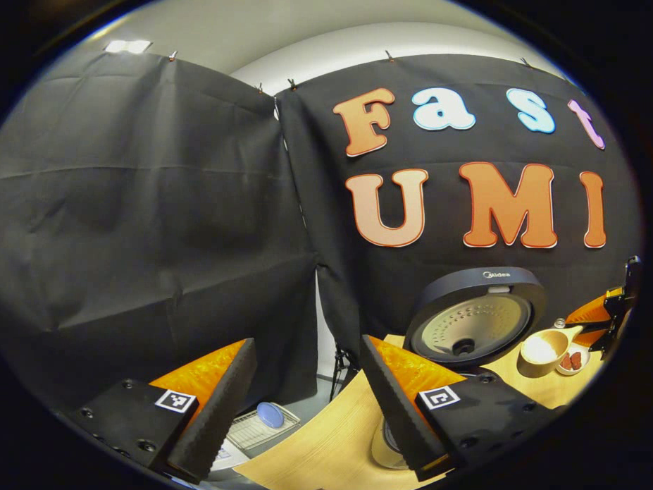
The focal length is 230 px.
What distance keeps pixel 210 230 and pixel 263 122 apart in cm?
72.2

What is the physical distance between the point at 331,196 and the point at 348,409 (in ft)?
3.05

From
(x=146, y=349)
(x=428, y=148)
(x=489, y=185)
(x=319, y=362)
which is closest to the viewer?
(x=146, y=349)

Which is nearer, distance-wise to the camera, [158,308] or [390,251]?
[158,308]

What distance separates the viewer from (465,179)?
61.1cm

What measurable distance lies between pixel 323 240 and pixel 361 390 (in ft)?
2.42

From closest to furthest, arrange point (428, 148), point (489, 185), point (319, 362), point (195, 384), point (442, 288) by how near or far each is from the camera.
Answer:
point (195, 384)
point (442, 288)
point (489, 185)
point (428, 148)
point (319, 362)

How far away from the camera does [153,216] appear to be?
0.45 meters

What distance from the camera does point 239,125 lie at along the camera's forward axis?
2.543 feet

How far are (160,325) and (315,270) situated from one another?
0.75 m

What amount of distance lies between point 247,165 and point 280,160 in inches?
9.90

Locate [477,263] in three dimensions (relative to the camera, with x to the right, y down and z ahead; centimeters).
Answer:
(50.9, 6.9, 63.3)

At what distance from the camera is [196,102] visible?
57.4cm

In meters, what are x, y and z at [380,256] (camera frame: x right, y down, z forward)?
(0.218, 0.052, 0.897)

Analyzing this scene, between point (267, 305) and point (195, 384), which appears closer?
point (195, 384)

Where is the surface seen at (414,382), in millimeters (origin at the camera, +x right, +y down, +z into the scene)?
(44, 74, 83)

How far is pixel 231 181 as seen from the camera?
2.306 feet

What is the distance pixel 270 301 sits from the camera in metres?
0.78

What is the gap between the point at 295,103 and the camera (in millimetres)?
1029

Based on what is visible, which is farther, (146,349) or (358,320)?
(358,320)

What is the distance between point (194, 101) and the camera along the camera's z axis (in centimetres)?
56.5

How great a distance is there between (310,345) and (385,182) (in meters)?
0.95

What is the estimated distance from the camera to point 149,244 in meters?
0.43
